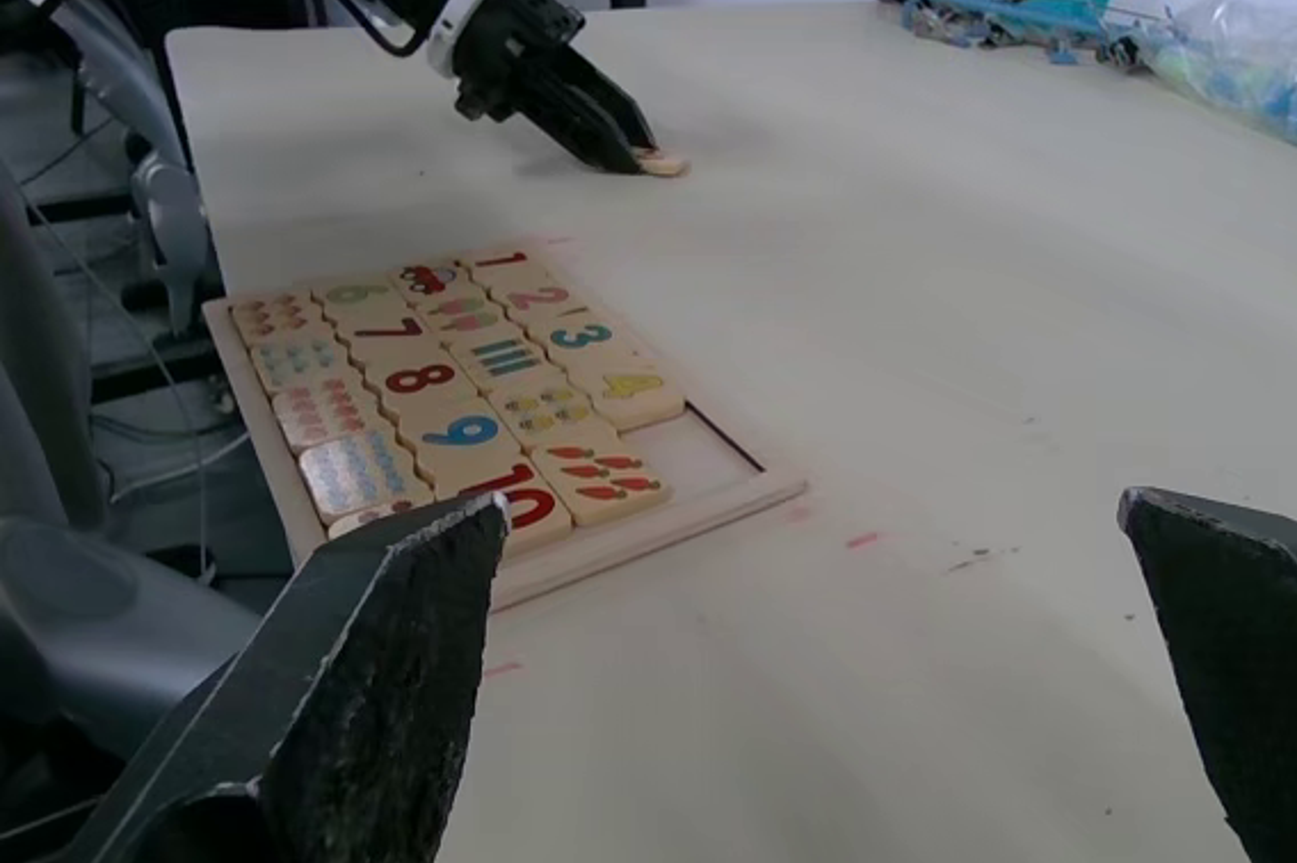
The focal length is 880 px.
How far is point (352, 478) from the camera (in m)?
0.248
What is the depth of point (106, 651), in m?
0.375
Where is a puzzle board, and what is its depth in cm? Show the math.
Location: (423, 382)
Endpoints: (270, 487), (651, 347)
Apparent size = sqrt((651 - 270)^2 + (487 - 347)^2) = 406 px
Real size: about 13.3 cm
Distance from the camera = focal length * real size / apparent size = 880 * 13.3 / 406 = 28.8 cm
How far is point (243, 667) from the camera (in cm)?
6.2
